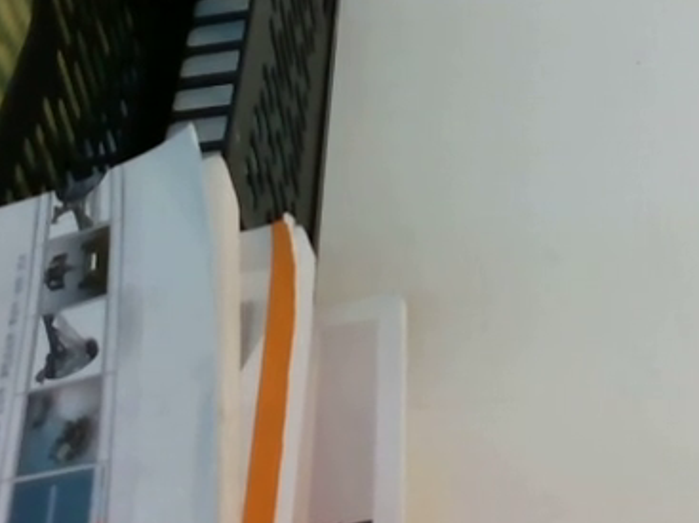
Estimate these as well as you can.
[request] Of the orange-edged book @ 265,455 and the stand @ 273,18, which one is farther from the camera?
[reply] stand
